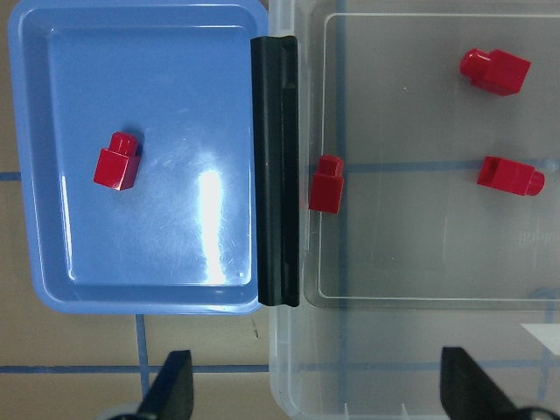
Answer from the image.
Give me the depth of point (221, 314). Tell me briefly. Approximately 44 cm.
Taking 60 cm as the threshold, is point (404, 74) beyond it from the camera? no
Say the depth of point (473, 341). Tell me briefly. Point (473, 341) sits about 47 cm away.
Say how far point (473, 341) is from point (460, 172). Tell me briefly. About 20 cm apart.
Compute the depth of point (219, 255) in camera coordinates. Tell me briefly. About 46 cm from the camera.
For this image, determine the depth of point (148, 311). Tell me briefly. Close to 45 cm.
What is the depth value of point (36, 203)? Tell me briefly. Approximately 43 cm.
